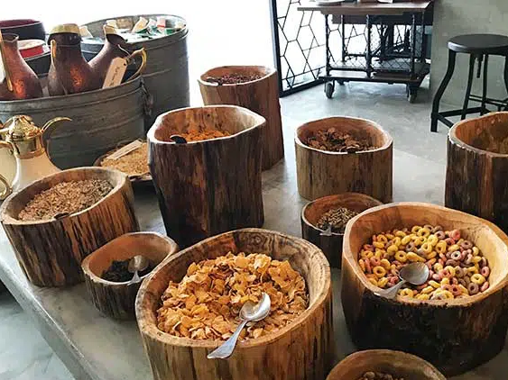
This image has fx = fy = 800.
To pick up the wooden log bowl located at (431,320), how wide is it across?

The width across the wooden log bowl located at (431,320) works out to 0.246 metres.

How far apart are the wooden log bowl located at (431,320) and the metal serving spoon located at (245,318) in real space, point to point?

The Euclidean distance from the wooden log bowl located at (431,320) to the metal serving spoon located at (245,318) measures 0.249 metres.

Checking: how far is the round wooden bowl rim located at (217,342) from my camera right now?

The round wooden bowl rim located at (217,342) has a depth from the camera of 1.014 metres.

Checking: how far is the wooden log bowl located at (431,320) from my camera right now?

Relative to the camera, the wooden log bowl located at (431,320) sits at a depth of 1.070 metres.

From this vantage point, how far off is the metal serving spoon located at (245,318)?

From the lens, the metal serving spoon located at (245,318) is about 1.085 metres away.

